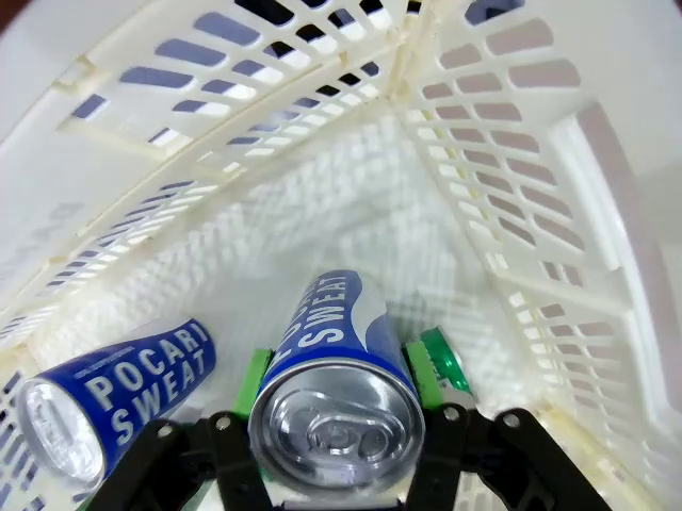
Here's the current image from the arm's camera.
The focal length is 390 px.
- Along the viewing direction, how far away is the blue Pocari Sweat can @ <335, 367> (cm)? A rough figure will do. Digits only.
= 11
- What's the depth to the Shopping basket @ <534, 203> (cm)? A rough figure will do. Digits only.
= 13
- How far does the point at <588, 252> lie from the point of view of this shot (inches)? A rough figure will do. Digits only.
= 4
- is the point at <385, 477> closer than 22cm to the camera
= yes
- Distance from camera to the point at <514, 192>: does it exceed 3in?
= yes
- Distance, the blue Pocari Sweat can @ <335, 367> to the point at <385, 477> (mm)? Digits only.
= 41
